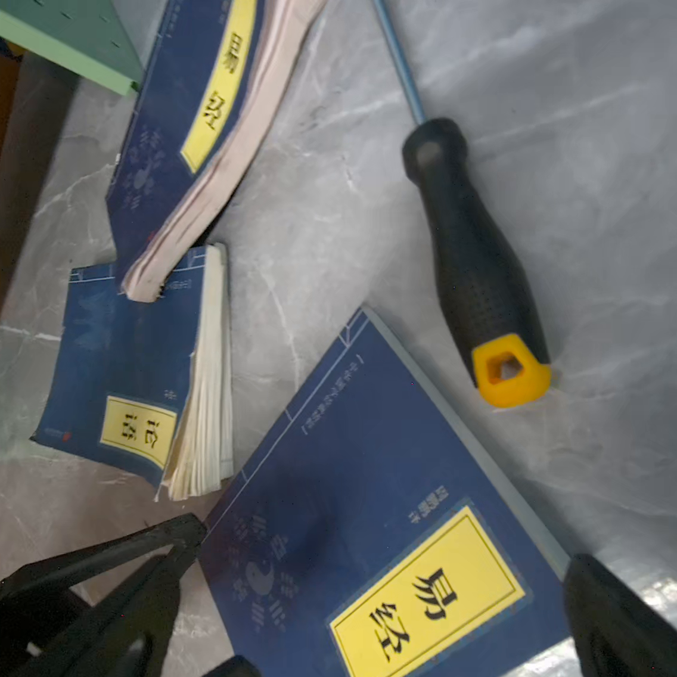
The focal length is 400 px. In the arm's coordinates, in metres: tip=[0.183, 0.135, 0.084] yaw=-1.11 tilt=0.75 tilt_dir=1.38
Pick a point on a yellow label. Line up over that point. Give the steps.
Yellow label: at (452, 584)
Spot straight below the gripper: (466, 490)
Gap right in the image: about -0.004 m
Gap up in the image: about -0.033 m
Image right, in the arm's axes = (cos(yaw), sin(yaw)) = (cos(-1.11), sin(-1.11)) = (0.445, -0.896)
Image up, in the arm's axes = (-sin(yaw), cos(yaw)) = (0.896, 0.445)
Move = gap right * image right + gap up * image up = -0.004 * (0.445, -0.896) + (-0.033) * (0.896, 0.445) = (-0.031, -0.011) m
New position = tip + move = (0.183, 0.135) + (-0.031, -0.011) = (0.152, 0.124) m
Distance to move = sqrt((-0.031)^2 + (-0.011)^2) = 0.033 m
Lined up already (within 0.02 m)? 0.033 >= 0.02, so no
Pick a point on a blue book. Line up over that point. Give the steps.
Blue book: at (201, 63)
Spot straight below the gripper: (466, 490)
Gap right in the image: about -0.159 m
Gap up in the image: about 0.196 m
Image right, in the arm's axes = (cos(yaw), sin(yaw)) = (cos(-1.11), sin(-1.11)) = (0.445, -0.896)
Image up, in the arm's axes = (-sin(yaw), cos(yaw)) = (0.896, 0.445)
Move = gap right * image right + gap up * image up = -0.159 * (0.445, -0.896) + 0.196 * (0.896, 0.445) = (0.105, 0.230) m
New position = tip + move = (0.183, 0.135) + (0.105, 0.230) = (0.288, 0.365) m
Distance to move = sqrt(0.105^2 + 0.230^2) = 0.253 m
Lined up already (within 0.02 m)? 0.253 >= 0.02, so no
